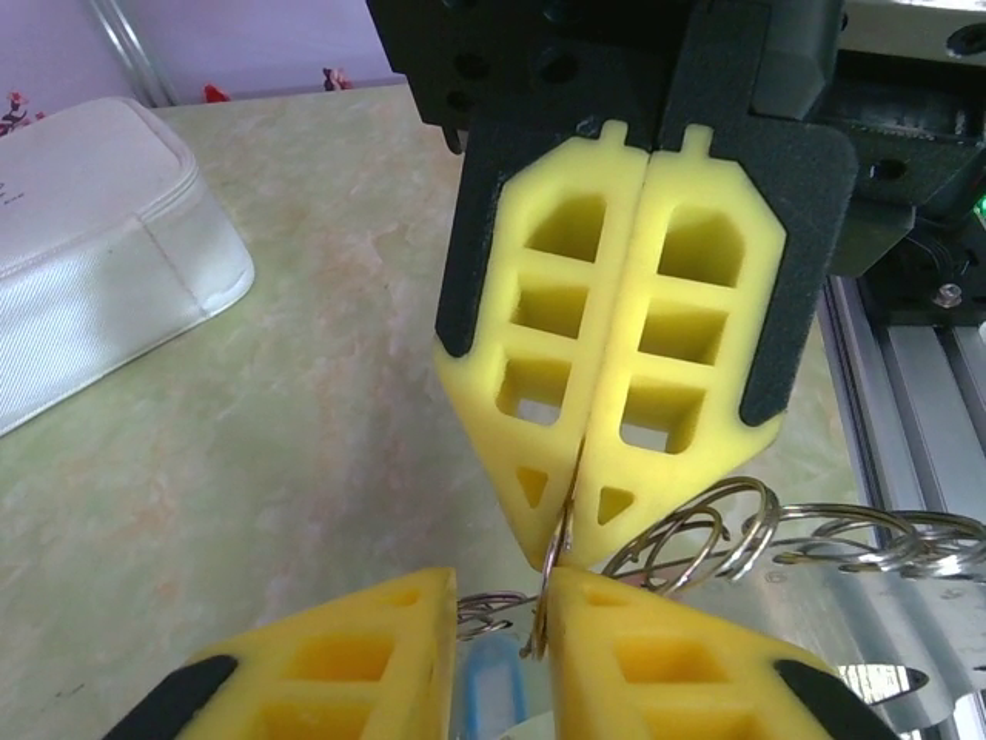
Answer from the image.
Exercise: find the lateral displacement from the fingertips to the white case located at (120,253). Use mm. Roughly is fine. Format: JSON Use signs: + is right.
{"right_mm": -235}
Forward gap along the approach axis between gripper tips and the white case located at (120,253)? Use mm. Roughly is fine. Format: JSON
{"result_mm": 283}
